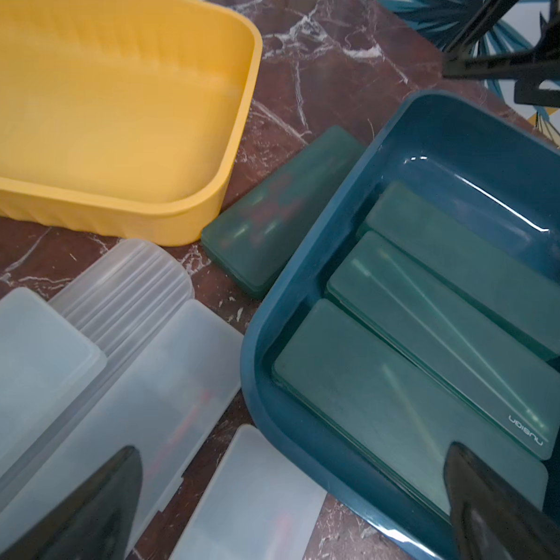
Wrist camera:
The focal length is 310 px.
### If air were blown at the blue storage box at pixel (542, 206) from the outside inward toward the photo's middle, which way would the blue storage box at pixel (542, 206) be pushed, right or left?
Left.

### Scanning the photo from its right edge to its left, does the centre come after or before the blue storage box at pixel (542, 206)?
After.

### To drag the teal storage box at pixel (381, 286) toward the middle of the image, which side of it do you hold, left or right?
Left.

